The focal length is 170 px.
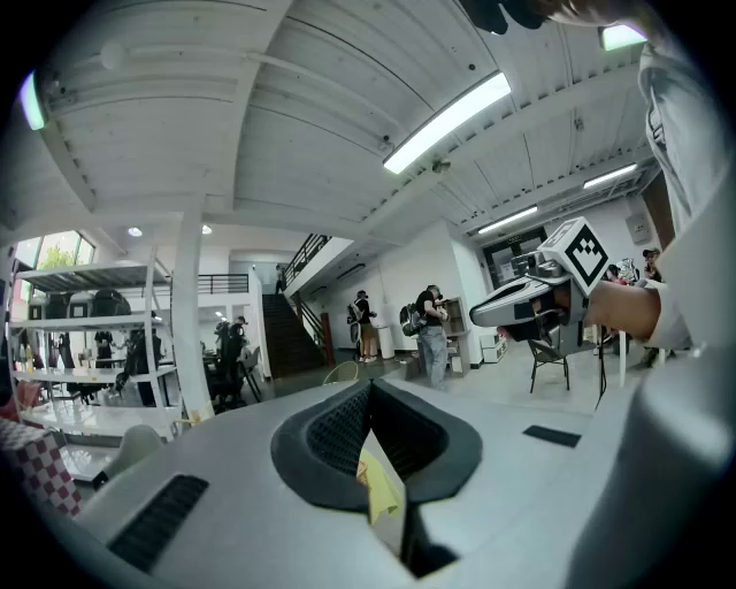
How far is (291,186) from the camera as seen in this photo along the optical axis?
1798 millimetres

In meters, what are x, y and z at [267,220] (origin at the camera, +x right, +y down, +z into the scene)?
(-1.274, -0.921, 1.954)

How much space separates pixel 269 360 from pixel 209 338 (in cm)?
455.5

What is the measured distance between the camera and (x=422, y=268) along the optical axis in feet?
11.298

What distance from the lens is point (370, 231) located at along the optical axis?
302.5 cm

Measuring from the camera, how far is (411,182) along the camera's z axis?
2034 mm

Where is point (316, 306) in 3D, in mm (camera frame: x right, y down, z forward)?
(-1984, 565, 6681)

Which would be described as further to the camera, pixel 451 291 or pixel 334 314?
pixel 334 314

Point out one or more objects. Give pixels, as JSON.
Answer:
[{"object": "high white ceiling", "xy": [288, 104]}]

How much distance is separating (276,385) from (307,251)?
12.793 feet

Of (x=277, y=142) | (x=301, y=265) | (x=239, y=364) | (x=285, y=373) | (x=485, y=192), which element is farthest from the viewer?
(x=301, y=265)

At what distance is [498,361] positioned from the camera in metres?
2.566

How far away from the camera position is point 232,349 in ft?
5.680

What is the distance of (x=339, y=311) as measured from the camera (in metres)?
5.772

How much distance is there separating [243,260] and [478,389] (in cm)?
872.7

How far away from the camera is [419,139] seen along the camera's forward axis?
1066 mm

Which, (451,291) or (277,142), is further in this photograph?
(451,291)

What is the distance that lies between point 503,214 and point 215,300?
8.935 m
